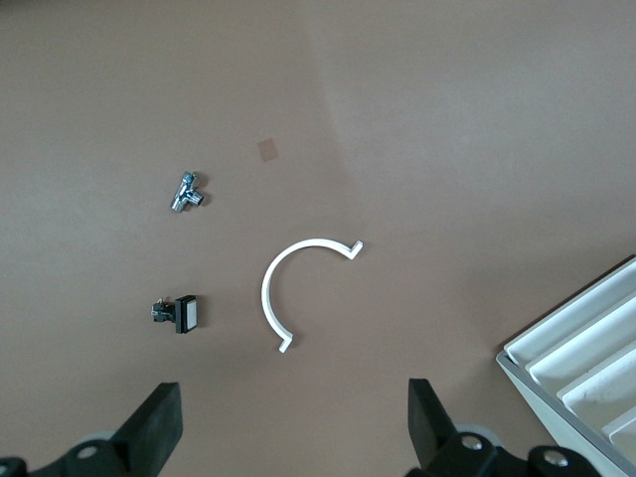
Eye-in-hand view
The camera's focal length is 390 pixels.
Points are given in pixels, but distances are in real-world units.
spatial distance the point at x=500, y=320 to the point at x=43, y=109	0.74 m
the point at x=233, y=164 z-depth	0.56 m
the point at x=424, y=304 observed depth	0.58 m
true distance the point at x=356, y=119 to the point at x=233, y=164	0.19 m
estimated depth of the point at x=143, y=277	0.58 m
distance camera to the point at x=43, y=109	0.56 m
